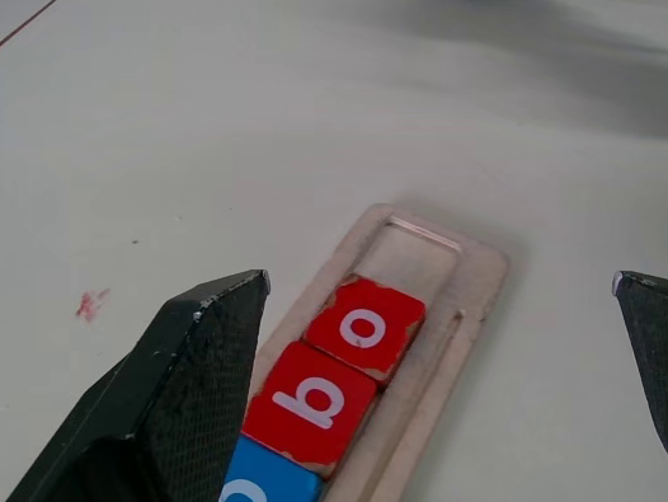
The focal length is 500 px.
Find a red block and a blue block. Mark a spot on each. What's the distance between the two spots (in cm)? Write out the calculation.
Red block: at (311, 402), depth ≈ 14.9 cm
Blue block: at (269, 496), depth ≈ 13.5 cm
Gap across the image ≈ 2.3 cm
Depth gap = 14.9 - 13.5 = 1.4 cm
Distance = √(gap across the image² + depth gap²) = √(2.3² + 1.4²) = 2.7 cm
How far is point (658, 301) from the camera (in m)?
0.086
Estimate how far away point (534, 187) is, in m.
0.219
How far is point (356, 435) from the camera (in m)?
0.151
